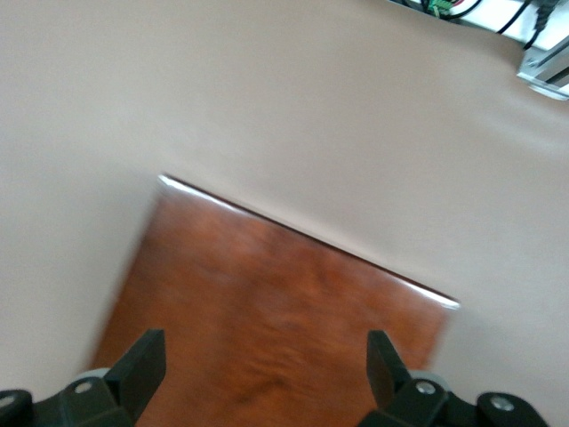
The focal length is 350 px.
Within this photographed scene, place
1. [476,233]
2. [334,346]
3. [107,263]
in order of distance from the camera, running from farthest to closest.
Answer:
[107,263] > [476,233] > [334,346]

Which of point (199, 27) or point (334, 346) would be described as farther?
point (199, 27)

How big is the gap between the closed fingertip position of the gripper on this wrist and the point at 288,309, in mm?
113

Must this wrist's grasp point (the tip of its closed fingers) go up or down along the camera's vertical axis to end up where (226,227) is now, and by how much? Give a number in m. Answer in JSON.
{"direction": "up", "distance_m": 0.054}

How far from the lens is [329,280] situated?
0.897 ft

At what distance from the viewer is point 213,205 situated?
0.285m

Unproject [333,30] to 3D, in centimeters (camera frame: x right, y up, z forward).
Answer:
(6.7, 27.0, 49.6)

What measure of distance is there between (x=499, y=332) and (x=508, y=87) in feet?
1.096

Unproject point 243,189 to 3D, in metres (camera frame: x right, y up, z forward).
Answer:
(-0.064, 0.040, 0.499)

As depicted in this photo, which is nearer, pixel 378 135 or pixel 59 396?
pixel 59 396

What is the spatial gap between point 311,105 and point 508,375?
0.456m

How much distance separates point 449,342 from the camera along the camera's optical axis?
464 mm

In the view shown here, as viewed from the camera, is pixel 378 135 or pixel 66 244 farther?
pixel 66 244

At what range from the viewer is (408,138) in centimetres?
48.0

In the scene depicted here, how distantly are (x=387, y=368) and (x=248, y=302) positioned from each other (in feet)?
0.575

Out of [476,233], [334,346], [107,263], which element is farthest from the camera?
[107,263]

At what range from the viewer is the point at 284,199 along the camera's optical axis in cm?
49.3

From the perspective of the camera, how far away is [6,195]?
1.750 ft

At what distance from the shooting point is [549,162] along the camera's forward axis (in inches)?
18.19

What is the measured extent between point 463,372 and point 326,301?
314mm

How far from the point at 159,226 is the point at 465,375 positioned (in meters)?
0.439

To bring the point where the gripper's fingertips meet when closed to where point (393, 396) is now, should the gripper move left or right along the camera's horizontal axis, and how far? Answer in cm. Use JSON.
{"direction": "right", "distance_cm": 4.5}

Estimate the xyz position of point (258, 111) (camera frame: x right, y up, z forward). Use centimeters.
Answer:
(-4.2, 15.4, 50.2)

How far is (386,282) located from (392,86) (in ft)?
1.075

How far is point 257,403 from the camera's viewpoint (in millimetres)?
275

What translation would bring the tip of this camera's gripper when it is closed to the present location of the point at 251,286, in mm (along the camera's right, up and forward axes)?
(-19, 6, 115)

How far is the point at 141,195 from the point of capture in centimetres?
51.4
